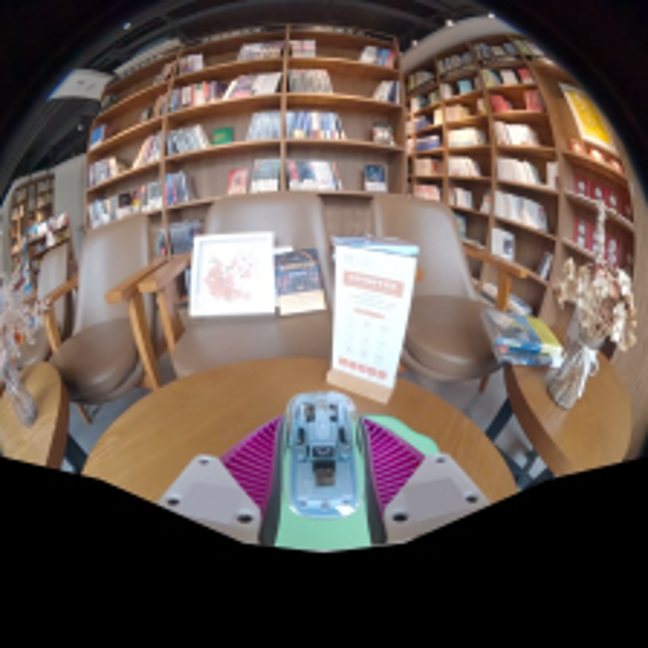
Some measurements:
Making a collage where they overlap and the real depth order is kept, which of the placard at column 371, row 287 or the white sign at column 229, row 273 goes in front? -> the placard
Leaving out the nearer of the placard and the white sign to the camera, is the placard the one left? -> no
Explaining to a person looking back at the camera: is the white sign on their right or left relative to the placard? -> right
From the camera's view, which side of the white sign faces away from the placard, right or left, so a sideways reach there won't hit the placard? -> left
